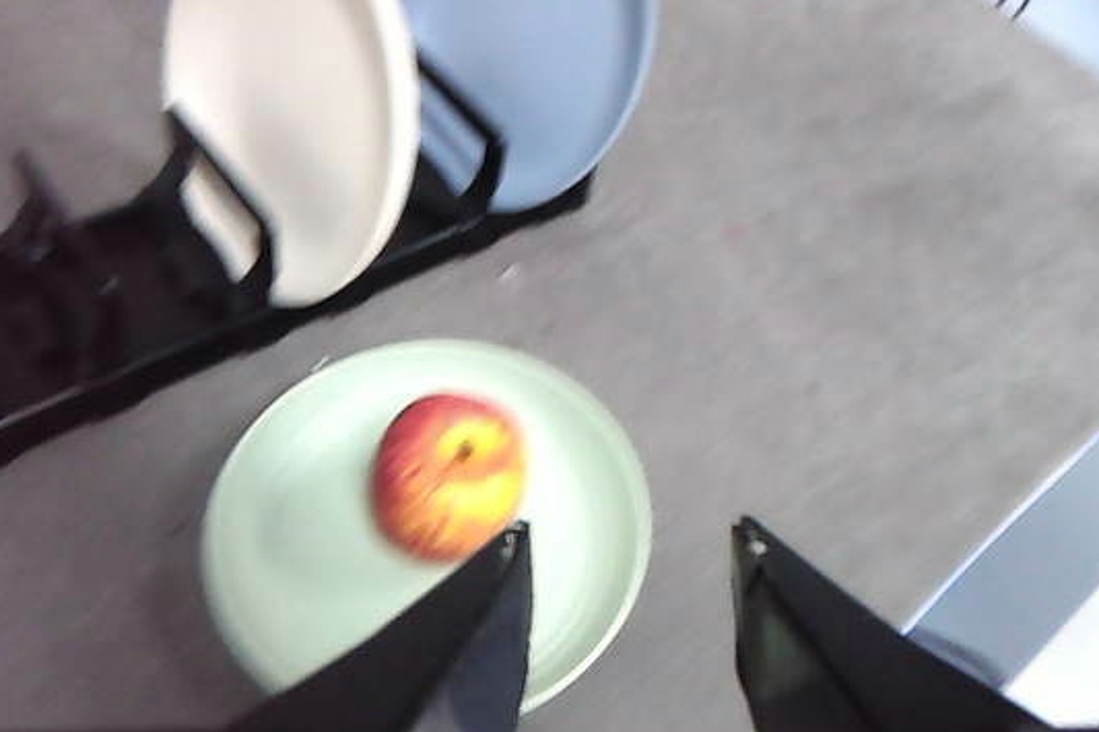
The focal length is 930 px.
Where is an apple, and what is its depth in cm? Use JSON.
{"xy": [448, 473], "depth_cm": 40.6}
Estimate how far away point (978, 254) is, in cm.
68.4
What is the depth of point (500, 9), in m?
0.579
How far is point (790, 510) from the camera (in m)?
0.516
